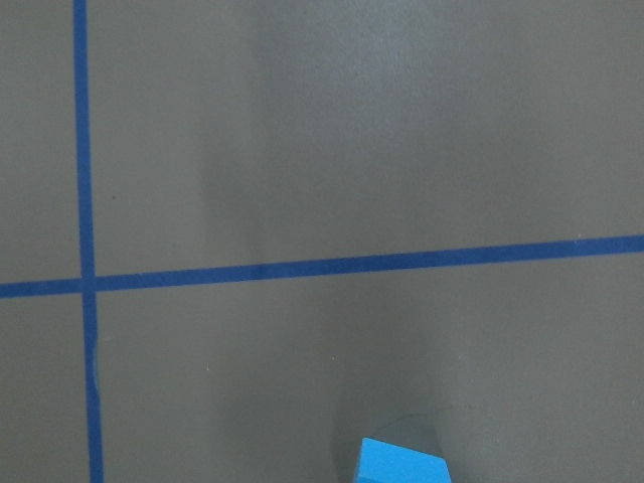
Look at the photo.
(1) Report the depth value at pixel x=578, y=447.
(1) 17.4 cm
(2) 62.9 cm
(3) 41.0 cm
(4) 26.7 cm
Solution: 4
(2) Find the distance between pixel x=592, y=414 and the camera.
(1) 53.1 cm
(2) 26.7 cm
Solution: 2
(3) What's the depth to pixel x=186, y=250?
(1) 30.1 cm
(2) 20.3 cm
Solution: 1
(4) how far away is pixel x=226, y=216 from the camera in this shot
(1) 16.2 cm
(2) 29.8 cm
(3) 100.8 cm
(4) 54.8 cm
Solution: 2
